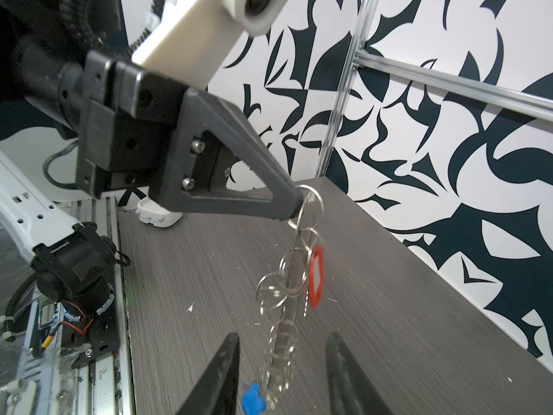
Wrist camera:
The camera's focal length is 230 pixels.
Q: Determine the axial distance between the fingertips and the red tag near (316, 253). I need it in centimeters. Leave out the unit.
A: 4.9
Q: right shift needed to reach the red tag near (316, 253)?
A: yes
